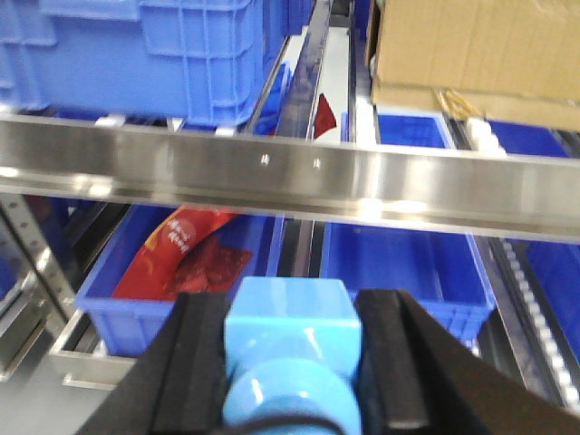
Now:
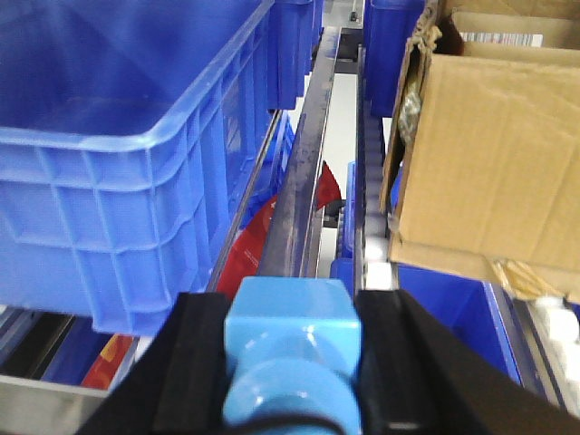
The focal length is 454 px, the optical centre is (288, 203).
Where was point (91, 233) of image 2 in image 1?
[196, 44]
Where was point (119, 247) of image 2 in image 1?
[211, 54]
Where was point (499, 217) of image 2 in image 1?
[439, 56]
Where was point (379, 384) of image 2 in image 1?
on the gripper
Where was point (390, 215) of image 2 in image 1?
[371, 67]
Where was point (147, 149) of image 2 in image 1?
out of view
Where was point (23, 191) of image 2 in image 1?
[161, 14]
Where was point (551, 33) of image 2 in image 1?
out of view
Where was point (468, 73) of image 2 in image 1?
out of view
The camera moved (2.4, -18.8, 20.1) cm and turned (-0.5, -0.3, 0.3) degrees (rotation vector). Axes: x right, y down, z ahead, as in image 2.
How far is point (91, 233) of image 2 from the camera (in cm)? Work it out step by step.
In image 1: (196, 44)
Lens distortion: small
Corrected for the turn = (196, 44) rotated by (0.5, 0.3, -0.3) degrees = (197, 40)
Shift in y = 40 - 233 = -193 px
Pixels from centre = 40 - 203 = -163 px
Depth = (focal length * move down - pixels from centre * move ahead) / shift = (454 * (-18.8) - (-163) * 20.1) / (-193) = (-8535.2 - (-3276.3)) / (-193) = -5258.9 / (-193) = 27.2 cm
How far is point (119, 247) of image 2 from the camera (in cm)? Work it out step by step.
In image 1: (211, 54)
Lens distortion: small
Corrected for the turn = (211, 54) rotated by (0.5, 0.3, -0.3) degrees = (212, 50)
Shift in y = 50 - 247 = -197 px
Pixels from centre = 50 - 203 = -153 px
Depth = (focal length * move down - pixels from centre * move ahead) / shift = (454 * (-18.8) - (-153) * 20.1) / (-197) = (-8535.2 - (-3075.3)) / (-197) = -5459.9 / (-197) = 27.7 cm
